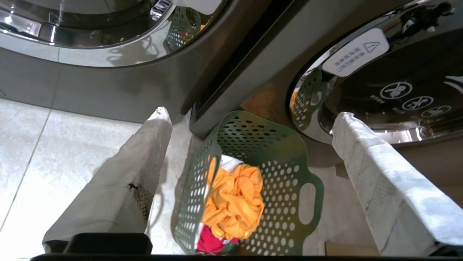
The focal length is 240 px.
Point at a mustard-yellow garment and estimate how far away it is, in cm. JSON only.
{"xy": [233, 209], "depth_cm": 63.5}
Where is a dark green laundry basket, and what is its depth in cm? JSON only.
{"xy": [248, 138], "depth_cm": 72.8}
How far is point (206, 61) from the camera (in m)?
0.46
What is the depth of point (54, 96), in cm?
57.7
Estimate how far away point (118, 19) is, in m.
0.36
